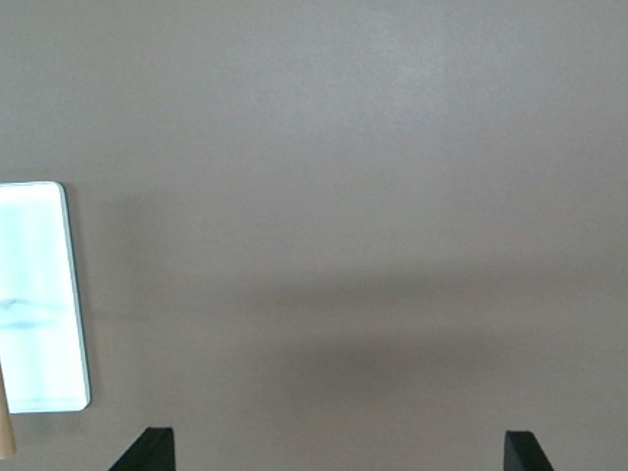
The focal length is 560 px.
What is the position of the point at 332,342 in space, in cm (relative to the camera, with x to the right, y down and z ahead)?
(2.0, 10.9, 57.6)

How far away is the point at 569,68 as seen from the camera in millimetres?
501

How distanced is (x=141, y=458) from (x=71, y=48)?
526mm

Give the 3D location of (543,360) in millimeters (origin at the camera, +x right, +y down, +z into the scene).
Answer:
(235, 128, 548)

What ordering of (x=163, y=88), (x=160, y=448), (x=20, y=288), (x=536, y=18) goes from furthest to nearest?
(x=20, y=288) > (x=163, y=88) > (x=536, y=18) > (x=160, y=448)

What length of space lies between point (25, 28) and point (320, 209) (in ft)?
1.10

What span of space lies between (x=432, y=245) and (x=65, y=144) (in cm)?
37.8

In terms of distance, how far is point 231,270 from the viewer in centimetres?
57.9

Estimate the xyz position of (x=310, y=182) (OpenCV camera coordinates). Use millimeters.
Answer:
(-2, -52, 553)

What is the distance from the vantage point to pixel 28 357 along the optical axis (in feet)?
2.03

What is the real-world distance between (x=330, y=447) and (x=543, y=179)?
35.4 centimetres

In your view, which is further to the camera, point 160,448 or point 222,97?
point 222,97

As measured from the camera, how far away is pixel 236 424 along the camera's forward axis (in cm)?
60.5

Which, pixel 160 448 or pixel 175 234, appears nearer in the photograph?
pixel 160 448

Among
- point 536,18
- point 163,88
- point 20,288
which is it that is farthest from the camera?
point 20,288

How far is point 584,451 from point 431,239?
278 millimetres

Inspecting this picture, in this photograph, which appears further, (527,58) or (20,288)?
(20,288)

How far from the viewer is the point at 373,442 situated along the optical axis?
58.7cm

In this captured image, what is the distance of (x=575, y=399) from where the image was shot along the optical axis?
550 millimetres

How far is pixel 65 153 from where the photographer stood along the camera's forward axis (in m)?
0.58

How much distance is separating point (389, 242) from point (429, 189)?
6.6cm

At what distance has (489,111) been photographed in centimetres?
51.8

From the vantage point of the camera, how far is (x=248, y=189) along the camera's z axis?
56.3cm
